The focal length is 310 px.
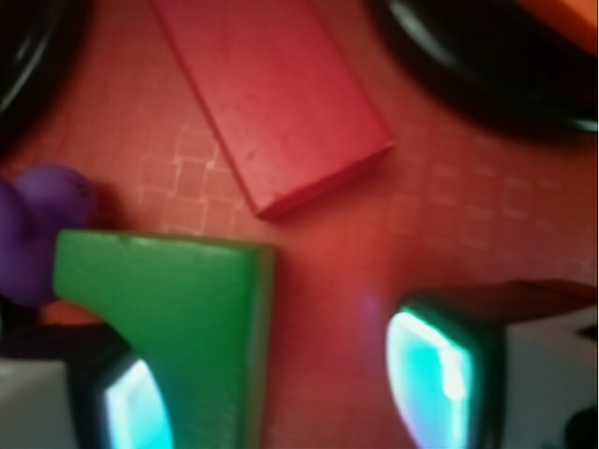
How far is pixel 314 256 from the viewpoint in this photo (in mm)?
68

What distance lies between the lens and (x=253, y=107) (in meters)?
0.056

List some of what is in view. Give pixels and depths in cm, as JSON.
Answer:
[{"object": "red bar", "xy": [271, 93], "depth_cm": 5.6}, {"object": "small dark green block", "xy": [187, 308], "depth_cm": 4.1}]

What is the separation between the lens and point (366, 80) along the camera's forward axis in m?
0.070

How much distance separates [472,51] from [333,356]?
0.068 metres

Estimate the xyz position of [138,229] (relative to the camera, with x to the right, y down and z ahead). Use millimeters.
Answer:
(-35, 0, 72)

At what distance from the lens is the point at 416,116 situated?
6.8 centimetres

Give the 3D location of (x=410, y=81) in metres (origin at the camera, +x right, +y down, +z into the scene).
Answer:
(0.029, -0.034, 0.069)

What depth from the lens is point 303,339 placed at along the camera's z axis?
0.067m

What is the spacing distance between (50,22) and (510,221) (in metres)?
0.116

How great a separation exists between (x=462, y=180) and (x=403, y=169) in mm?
13

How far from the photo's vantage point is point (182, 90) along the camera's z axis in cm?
7.3

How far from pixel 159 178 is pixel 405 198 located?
0.186 feet

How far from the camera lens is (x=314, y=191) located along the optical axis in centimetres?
6.0

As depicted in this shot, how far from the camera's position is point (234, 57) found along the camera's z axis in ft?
0.189
